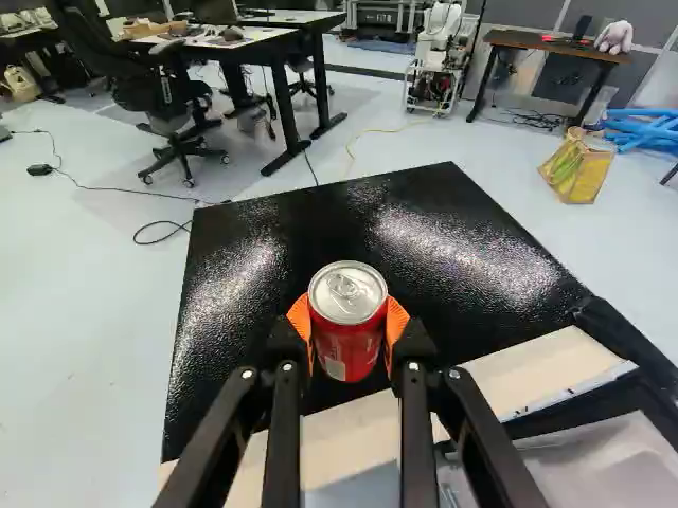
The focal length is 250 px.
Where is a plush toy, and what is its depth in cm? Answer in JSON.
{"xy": [614, 36], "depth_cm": 175.4}
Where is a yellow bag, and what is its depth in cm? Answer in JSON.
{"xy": [577, 165], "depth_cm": 159.0}
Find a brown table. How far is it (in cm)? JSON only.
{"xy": [551, 44], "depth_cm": 193.7}
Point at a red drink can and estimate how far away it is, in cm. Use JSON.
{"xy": [349, 319], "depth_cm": 15.7}
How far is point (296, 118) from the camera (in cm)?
258.2
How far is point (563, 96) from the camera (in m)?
2.389
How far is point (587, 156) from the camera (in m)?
1.512
